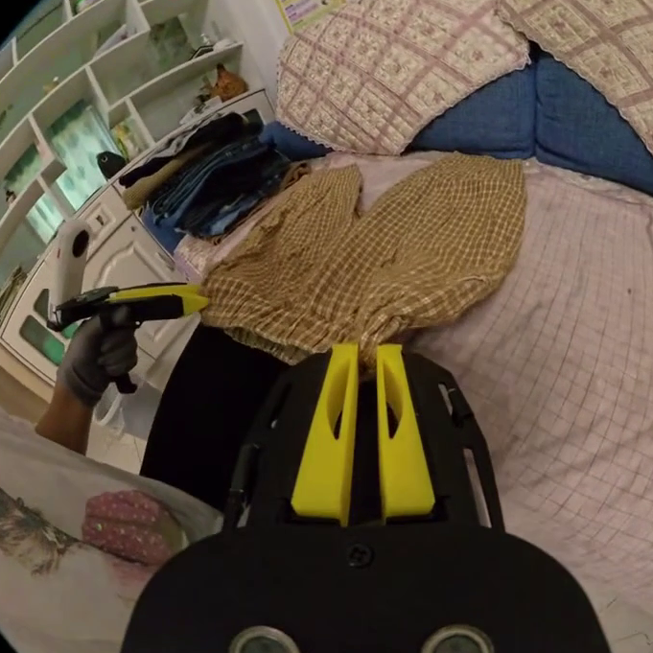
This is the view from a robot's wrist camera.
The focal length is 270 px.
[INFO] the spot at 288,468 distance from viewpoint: 6.7 cm.
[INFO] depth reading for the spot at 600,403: 18.1 cm.
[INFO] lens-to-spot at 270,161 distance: 88.8 cm.
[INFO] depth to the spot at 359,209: 60.2 cm.
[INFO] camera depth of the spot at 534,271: 31.2 cm.
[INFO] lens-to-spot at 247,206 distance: 90.6 cm.
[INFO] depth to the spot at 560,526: 14.8 cm.
